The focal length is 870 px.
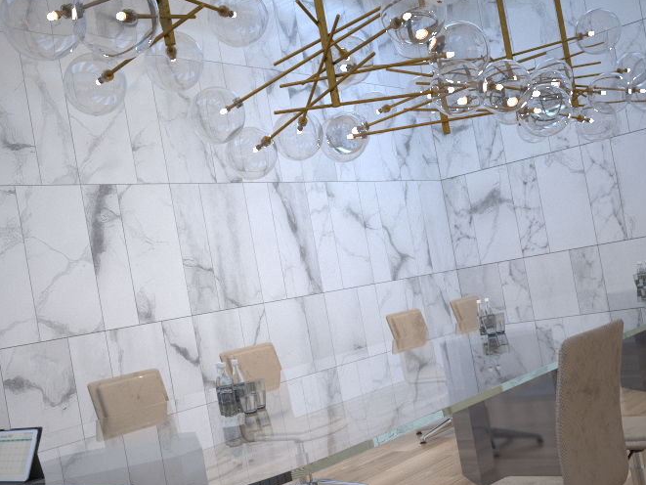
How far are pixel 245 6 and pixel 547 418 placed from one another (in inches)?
109

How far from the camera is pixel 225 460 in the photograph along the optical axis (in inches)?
95.3

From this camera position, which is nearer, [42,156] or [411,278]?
[42,156]

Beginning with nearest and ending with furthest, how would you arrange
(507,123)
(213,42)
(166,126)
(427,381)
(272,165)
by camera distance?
(427,381), (272,165), (507,123), (166,126), (213,42)

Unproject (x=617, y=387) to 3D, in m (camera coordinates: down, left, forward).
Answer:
(0.49, -0.99, 2.93)

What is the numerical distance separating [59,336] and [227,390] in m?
3.93

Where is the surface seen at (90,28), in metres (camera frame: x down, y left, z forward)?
(-0.68, 0.74, 2.77)

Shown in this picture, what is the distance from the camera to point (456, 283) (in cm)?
1191

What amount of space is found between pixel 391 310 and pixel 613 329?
305 inches

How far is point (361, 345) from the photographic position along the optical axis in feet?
32.7

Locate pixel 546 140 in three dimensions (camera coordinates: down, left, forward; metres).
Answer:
(-1.29, -2.83, 11.07)

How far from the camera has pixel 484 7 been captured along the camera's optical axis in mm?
11491

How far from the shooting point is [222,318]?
8326 millimetres

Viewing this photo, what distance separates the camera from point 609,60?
1053cm

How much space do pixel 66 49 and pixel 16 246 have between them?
4.08m

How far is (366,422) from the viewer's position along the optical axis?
265 cm

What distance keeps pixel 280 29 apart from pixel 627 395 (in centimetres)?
544

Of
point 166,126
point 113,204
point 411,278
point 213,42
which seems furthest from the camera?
point 411,278

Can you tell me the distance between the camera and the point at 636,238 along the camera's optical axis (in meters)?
10.5

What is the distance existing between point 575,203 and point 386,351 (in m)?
6.39

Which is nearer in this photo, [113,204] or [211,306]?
[113,204]

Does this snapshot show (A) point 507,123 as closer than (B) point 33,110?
Yes

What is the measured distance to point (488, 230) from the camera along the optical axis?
38.2ft
